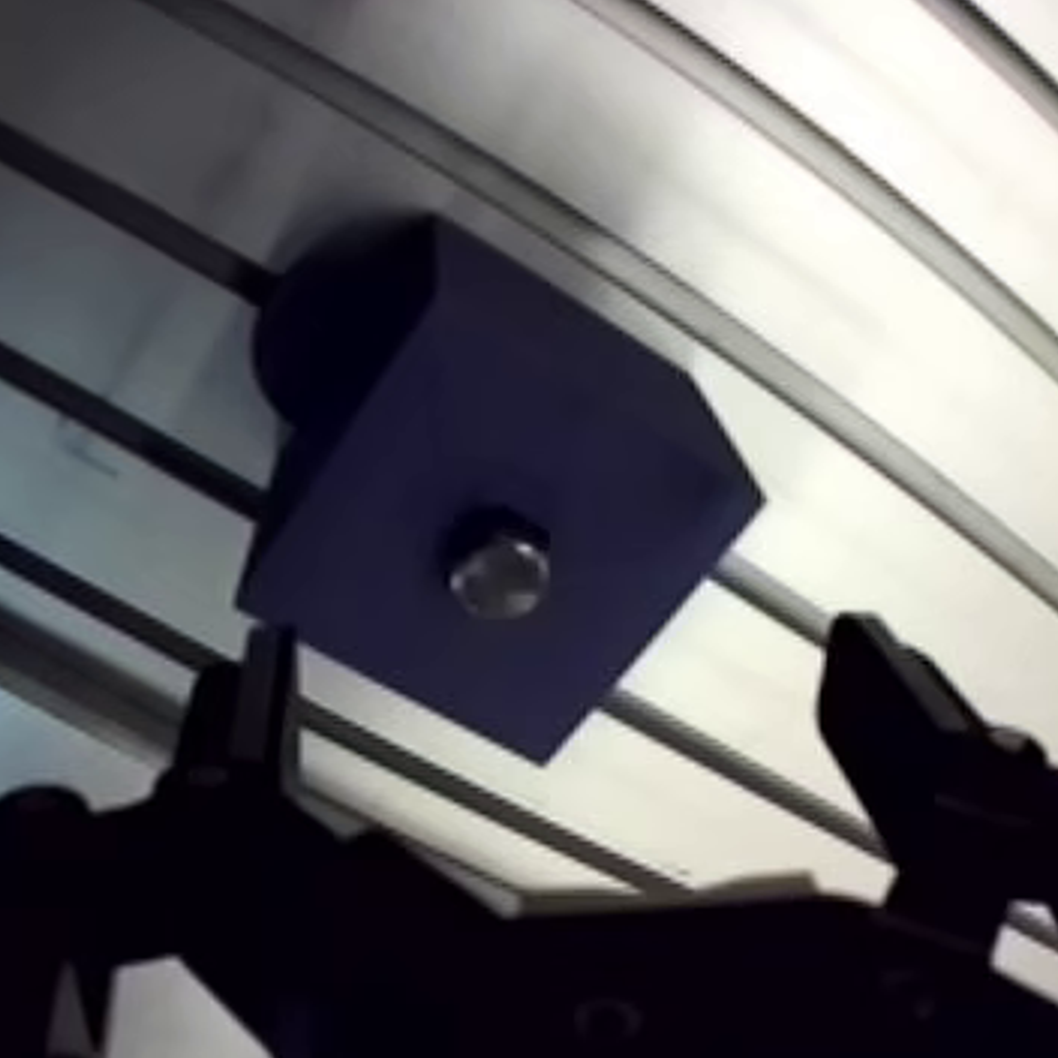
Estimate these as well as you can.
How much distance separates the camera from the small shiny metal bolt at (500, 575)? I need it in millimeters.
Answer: Roughly 209 mm
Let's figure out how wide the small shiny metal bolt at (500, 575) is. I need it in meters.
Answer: Roughly 0.018 m
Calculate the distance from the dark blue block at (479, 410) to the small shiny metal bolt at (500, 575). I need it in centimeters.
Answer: Roughly 3.0 cm
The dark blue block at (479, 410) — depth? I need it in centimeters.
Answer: Roughly 20.4 cm
